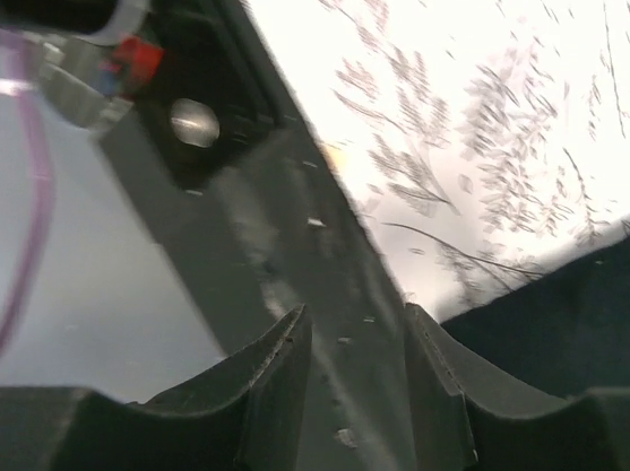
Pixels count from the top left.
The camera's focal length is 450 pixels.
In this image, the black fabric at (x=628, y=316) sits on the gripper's right.
